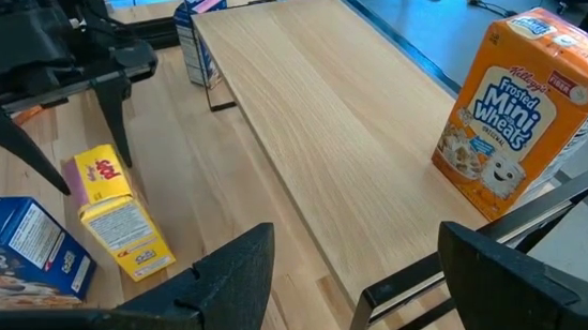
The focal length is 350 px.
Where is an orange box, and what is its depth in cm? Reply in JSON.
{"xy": [551, 79], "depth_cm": 18.2}
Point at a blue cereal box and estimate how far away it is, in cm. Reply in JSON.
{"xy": [36, 266], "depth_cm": 27.5}
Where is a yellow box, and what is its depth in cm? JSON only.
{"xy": [112, 212], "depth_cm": 27.8}
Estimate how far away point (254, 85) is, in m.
0.340
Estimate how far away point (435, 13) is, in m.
2.734
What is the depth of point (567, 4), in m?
2.880
